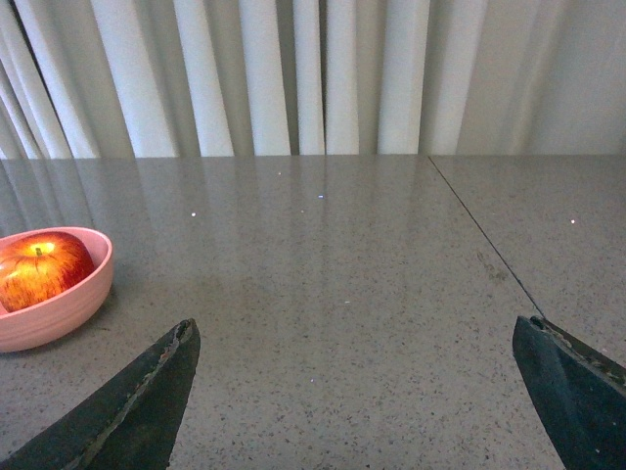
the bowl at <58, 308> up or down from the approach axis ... Down.
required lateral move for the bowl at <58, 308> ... Left.
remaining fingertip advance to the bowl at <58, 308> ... 15 centimeters.
